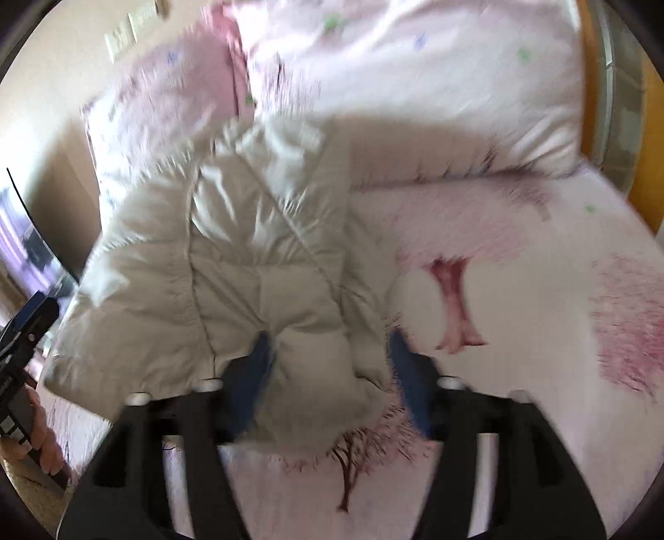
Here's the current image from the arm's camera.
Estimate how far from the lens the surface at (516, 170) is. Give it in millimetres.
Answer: I'd estimate 298 millimeters.
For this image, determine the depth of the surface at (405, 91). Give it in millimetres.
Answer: Maybe 247 millimeters.
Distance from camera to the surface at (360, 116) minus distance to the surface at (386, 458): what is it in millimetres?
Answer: The surface at (360, 116) is 149 millimeters farther back.
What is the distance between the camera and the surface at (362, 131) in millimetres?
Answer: 295 millimeters or so.
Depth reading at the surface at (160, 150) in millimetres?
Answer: Looks like 347 millimeters.
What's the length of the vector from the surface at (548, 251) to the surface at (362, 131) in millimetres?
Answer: roughly 273 millimeters
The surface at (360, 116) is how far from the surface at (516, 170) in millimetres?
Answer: About 253 millimeters, straight-line.
